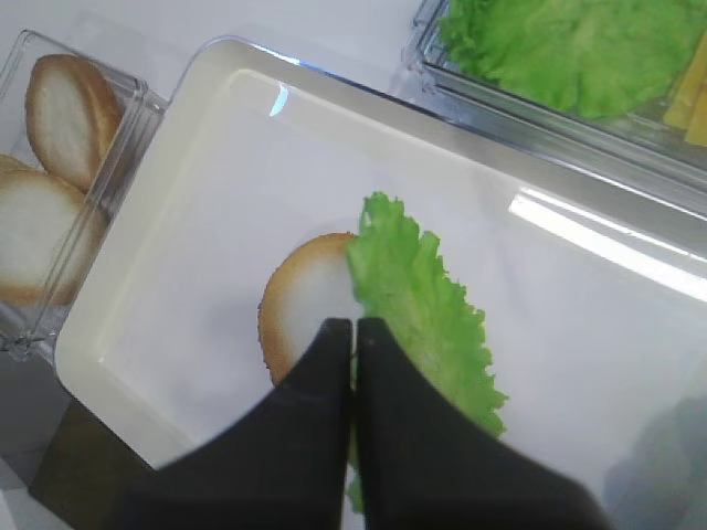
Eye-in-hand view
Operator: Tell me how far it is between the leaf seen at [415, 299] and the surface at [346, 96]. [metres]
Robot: 0.198
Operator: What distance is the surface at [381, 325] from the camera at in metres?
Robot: 0.113
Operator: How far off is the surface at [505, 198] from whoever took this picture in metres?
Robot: 0.285
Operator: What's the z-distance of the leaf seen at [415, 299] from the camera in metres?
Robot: 0.155
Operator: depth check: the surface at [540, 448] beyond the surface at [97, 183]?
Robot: Nope
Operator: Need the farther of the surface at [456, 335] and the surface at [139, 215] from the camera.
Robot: surface at [139, 215]
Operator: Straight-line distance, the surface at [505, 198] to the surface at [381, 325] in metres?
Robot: 0.192
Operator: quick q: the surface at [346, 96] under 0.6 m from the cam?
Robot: Yep
